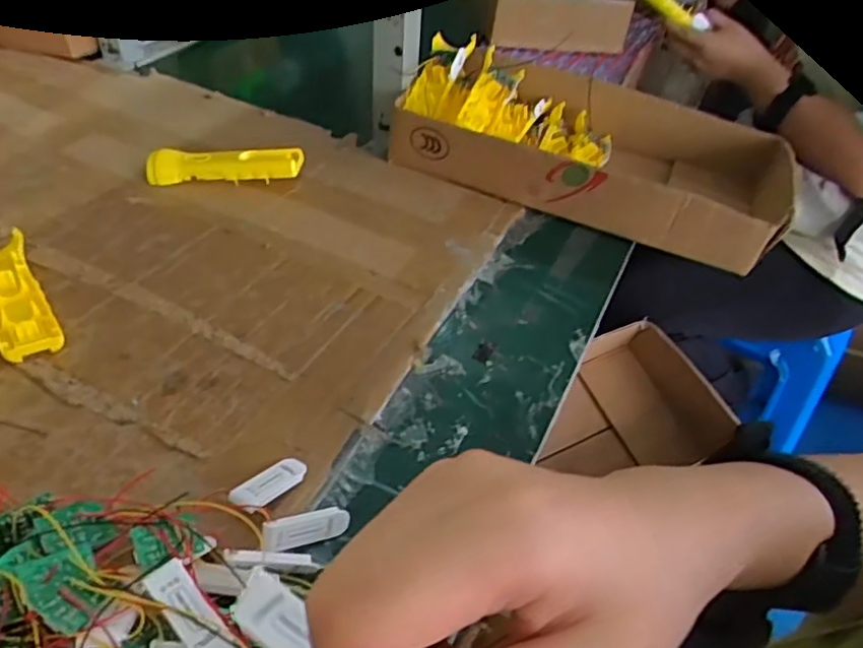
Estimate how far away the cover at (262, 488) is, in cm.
43.1
